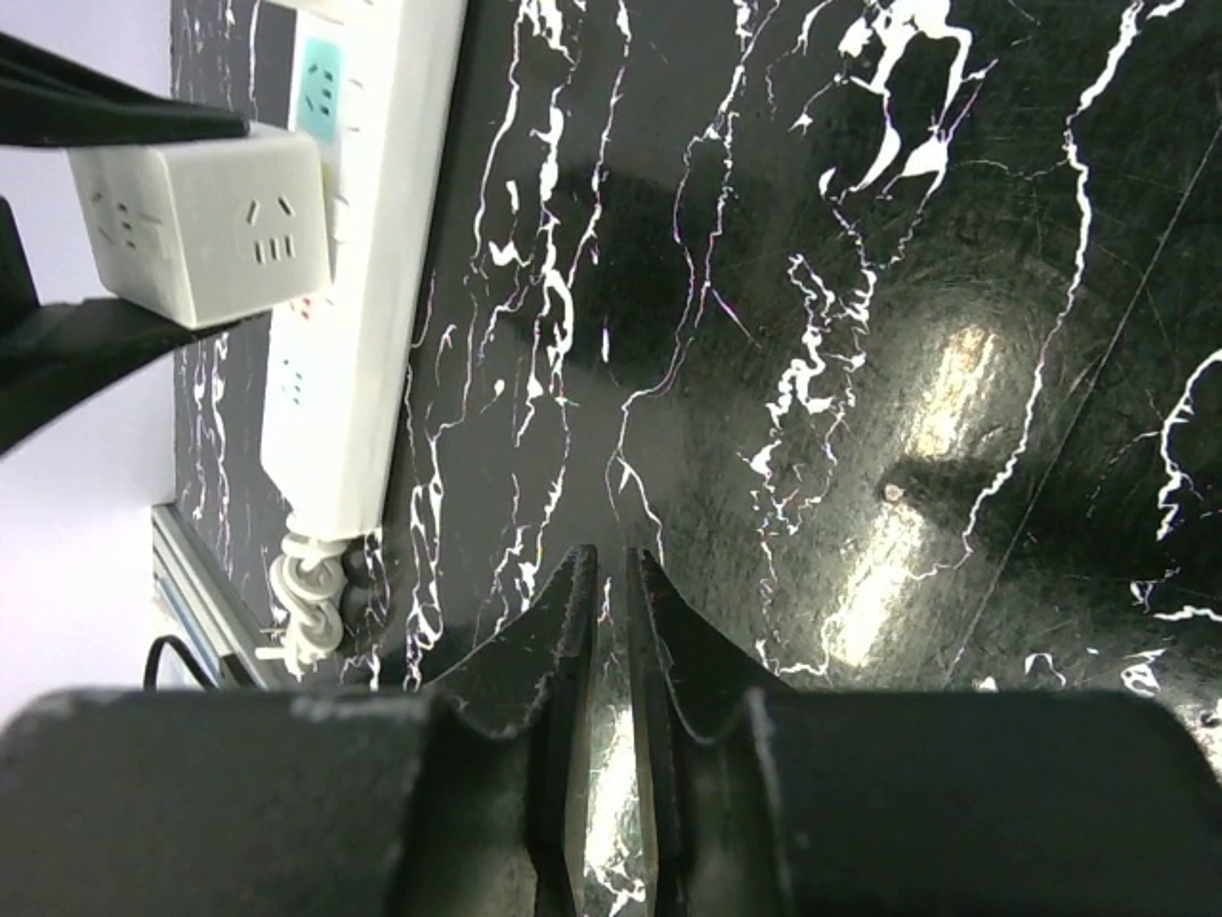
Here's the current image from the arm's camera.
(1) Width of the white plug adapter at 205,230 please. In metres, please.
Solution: About 0.059 m.
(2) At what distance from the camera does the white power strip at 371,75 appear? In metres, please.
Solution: About 0.262 m.
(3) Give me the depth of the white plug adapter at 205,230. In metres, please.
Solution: About 0.247 m.
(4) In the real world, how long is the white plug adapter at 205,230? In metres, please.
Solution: About 0.084 m.
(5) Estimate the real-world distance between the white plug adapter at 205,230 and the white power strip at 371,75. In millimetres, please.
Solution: About 79 mm.
